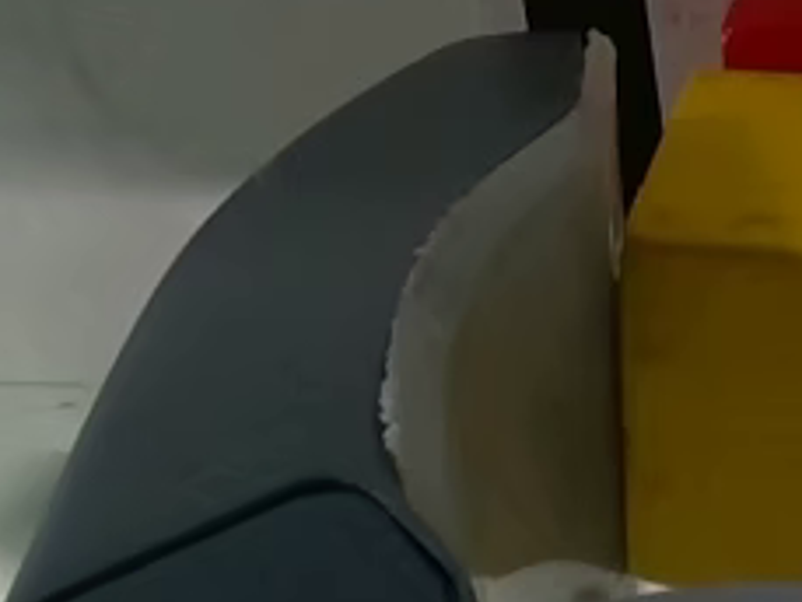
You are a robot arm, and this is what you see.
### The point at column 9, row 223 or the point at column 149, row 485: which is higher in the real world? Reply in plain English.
It's the point at column 149, row 485.

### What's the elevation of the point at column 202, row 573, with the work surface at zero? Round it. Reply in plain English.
It's 14 cm up.

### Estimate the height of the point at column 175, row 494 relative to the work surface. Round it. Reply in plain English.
Its height is 13 cm.

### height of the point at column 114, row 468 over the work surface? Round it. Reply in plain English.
It's 13 cm up.

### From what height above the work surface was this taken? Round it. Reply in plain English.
The camera is at 18 cm.

